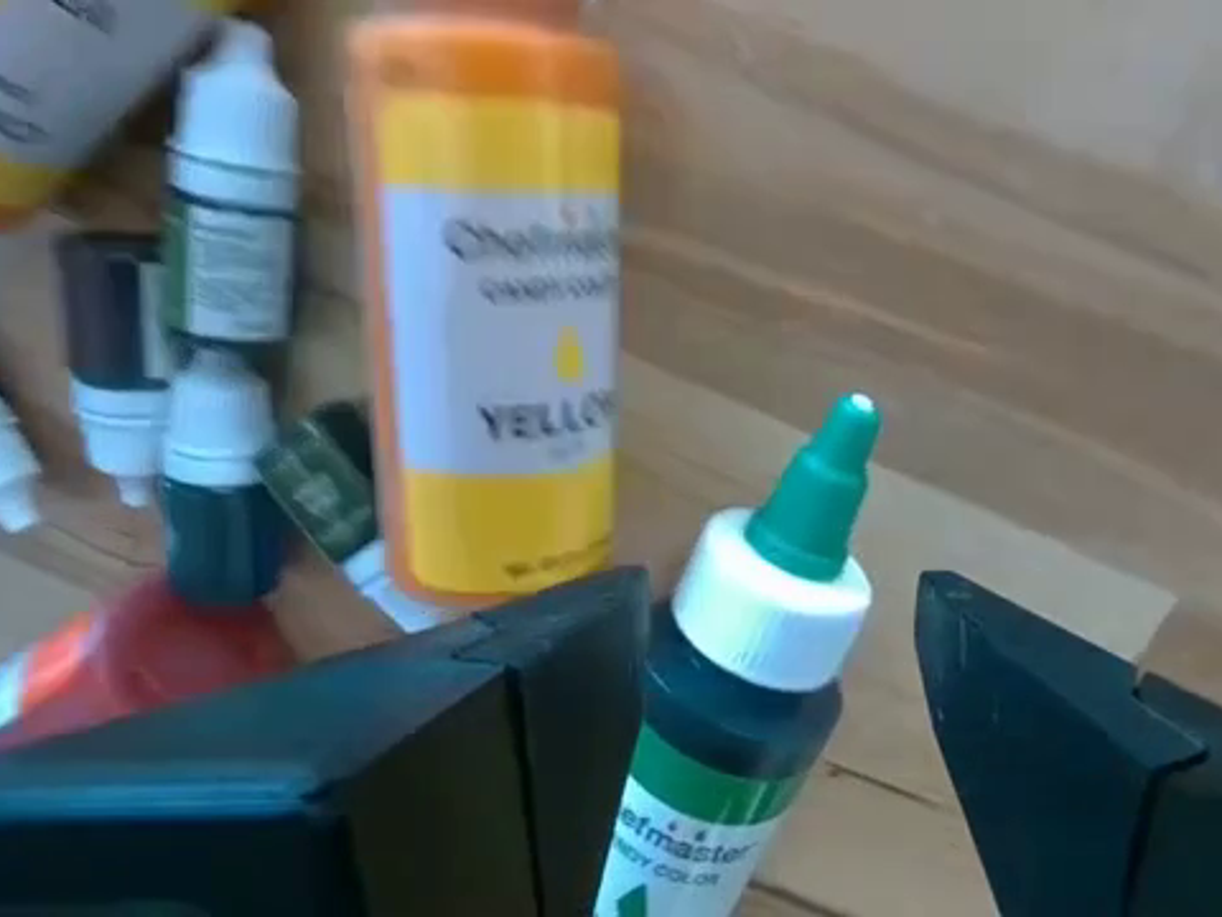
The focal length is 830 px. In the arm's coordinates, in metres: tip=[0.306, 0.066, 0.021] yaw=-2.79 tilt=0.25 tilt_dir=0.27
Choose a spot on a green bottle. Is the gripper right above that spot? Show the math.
Green bottle: pixel (749, 689)
Spot straight below the gripper: (802, 587)
Error right in the picture: about -0.007 m
Error up in the picture: about -0.016 m
Picture right, in the arm's axes = (cos(yaw), sin(yaw)) = (cos(-2.79), sin(-2.79)) = (-0.939, -0.344)
Picture up, in the arm's axes = (-sin(yaw), cos(yaw)) = (0.344, -0.939)
Move = error right * picture right + error up * picture up = -0.007 * (-0.939, -0.344) + (-0.016) * (0.344, -0.939) = (0.001, 0.017) m
New position = tip + move = (0.306, 0.066) + (0.001, 0.017) = (0.307, 0.083) m
Distance to move = sqrt(0.001^2 + 0.017^2) = 0.017 m
Lined up (within 0.02 m)? 0.017 < 0.02, so yes
